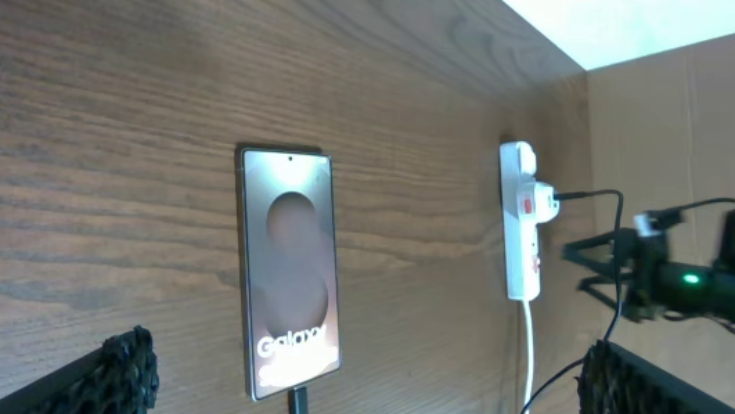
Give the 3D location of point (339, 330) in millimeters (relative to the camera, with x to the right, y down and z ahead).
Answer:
(-22, 97, 354)

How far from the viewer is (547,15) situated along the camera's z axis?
0.685 m

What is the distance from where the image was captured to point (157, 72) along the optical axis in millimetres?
257

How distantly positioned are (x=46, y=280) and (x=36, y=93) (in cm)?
8.9

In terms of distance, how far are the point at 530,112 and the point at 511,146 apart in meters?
0.140

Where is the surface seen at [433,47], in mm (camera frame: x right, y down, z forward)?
(71, -171, 482)

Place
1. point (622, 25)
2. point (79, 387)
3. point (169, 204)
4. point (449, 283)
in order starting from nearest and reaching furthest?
point (79, 387), point (169, 204), point (449, 283), point (622, 25)

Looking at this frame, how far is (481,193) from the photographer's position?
0.542 m

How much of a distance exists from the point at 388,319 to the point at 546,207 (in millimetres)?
271

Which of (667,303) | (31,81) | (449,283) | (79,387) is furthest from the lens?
(667,303)

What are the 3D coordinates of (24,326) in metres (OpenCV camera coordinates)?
(-0.157, 0.055, 0.205)

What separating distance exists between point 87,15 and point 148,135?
66mm

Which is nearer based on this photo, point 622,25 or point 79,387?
point 79,387

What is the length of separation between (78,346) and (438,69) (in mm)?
408

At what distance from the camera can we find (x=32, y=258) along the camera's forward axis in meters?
0.208

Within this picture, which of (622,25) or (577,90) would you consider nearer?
(622,25)

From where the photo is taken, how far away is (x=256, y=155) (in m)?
0.293

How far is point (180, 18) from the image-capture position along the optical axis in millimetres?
270

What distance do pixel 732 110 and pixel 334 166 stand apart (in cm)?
78.6

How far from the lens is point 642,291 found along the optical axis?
20.64 inches

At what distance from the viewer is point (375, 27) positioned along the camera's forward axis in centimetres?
41.0

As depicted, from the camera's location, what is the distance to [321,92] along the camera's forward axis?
0.354m

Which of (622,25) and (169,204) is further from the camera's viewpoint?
(622,25)
